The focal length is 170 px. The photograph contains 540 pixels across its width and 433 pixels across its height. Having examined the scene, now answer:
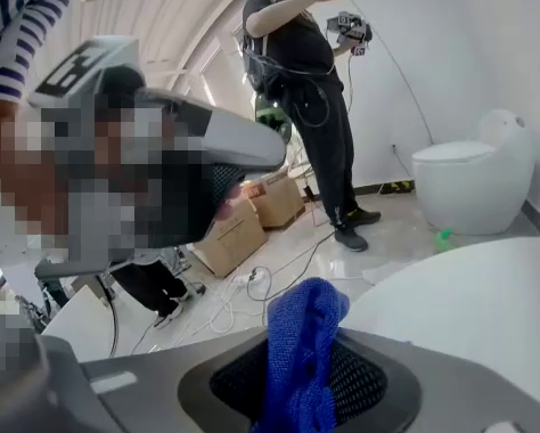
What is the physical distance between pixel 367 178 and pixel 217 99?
2.71m

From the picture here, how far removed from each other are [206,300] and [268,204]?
98.9 cm

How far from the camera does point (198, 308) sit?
44.19 inches

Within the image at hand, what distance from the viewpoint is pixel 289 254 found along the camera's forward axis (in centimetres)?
124.3

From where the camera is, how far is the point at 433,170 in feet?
1.95

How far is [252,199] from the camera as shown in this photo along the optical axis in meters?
1.76

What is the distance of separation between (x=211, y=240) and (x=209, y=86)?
286.4 centimetres

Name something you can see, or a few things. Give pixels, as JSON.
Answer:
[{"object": "cloth", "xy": [300, 383]}]

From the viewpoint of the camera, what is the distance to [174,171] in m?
0.10

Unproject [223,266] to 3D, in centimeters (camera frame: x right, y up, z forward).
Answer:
(-37.9, -39.1, 135.6)

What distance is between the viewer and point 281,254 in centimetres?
129.6

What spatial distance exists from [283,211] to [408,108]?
149.1 centimetres

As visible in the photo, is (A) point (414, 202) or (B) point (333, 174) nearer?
(B) point (333, 174)

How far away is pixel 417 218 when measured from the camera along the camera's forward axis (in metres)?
0.90

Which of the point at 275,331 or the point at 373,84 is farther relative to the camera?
the point at 373,84

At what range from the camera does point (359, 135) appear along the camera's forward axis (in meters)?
1.46

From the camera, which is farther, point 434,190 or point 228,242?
point 228,242

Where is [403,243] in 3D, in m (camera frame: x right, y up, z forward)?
(0.745, -0.138, 0.775)
